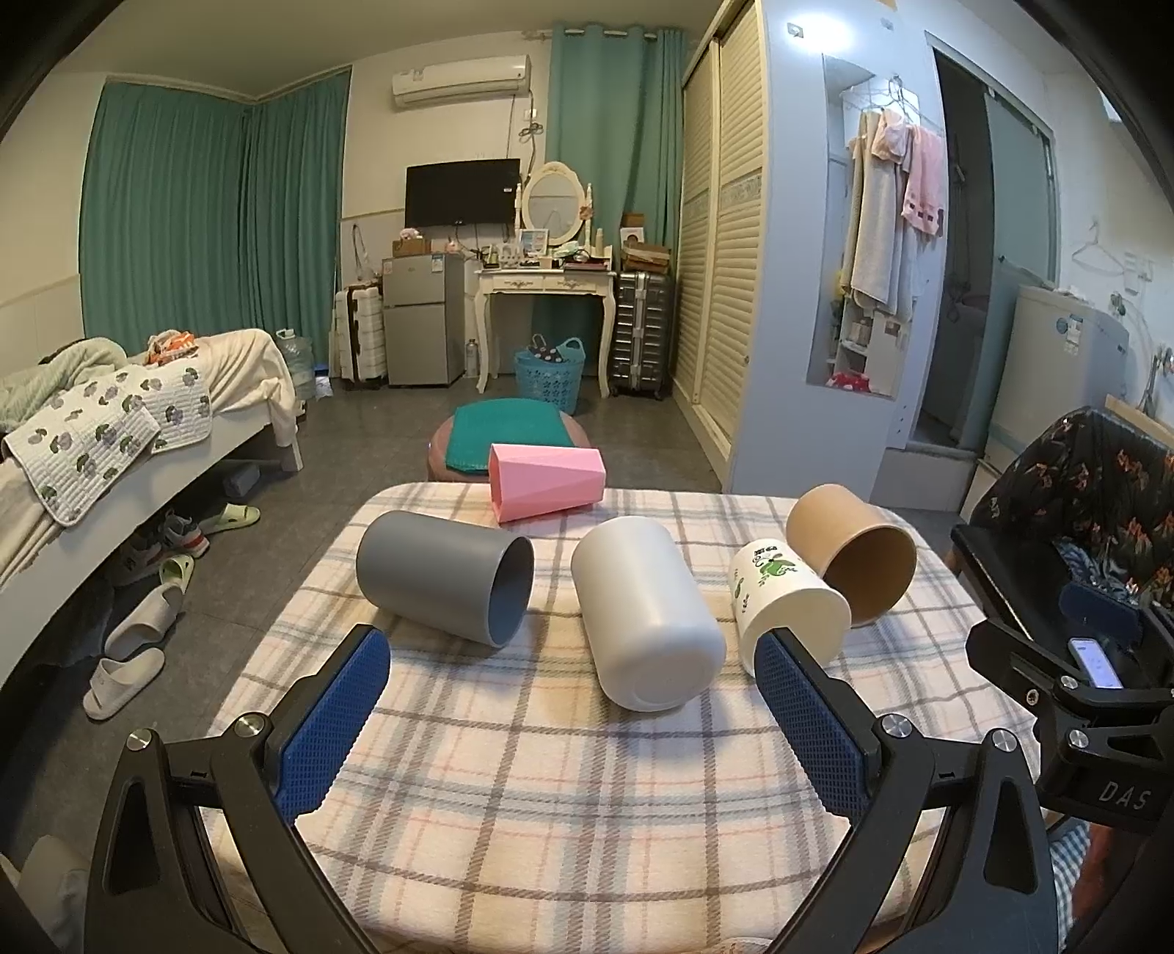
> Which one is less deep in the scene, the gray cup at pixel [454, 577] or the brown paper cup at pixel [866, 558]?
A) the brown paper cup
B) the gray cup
B
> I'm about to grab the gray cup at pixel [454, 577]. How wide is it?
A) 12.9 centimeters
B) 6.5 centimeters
B
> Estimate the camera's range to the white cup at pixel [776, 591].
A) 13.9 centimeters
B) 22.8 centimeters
B
